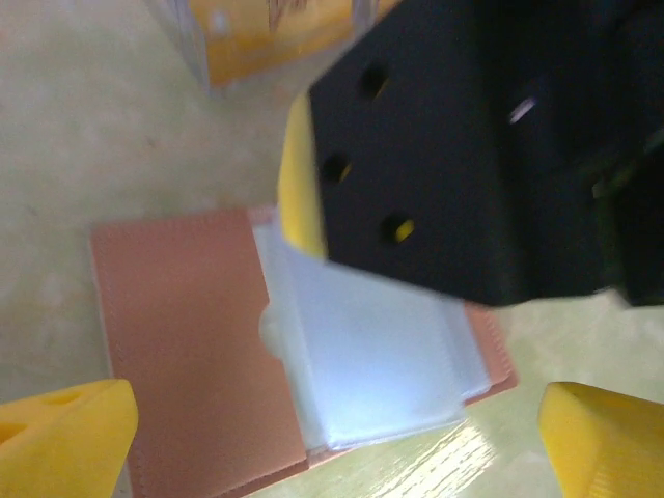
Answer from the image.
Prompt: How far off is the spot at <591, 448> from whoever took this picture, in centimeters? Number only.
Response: 7.7

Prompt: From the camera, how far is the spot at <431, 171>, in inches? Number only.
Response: 2.7

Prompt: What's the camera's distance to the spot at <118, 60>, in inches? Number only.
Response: 7.2

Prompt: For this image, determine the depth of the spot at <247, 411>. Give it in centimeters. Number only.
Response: 15.6

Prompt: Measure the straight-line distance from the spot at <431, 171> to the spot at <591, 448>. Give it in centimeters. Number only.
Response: 6.2

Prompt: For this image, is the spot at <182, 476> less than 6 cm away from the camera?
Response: No

